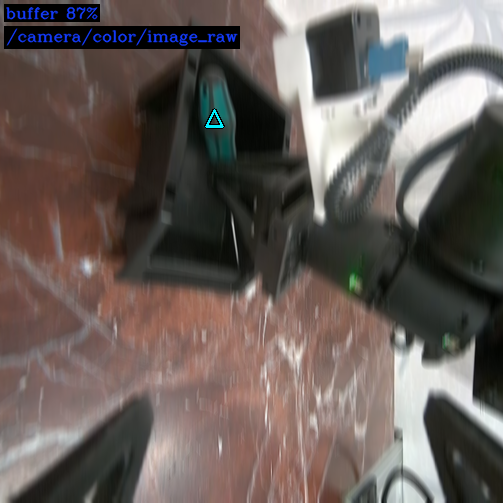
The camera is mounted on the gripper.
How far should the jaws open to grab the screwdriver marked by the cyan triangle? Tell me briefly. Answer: The screwdriver marked by the cyan triangle: about 2.5 centimetres.
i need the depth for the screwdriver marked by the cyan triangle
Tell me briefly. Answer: The screwdriver marked by the cyan triangle sits about 19.7 centimetres away.
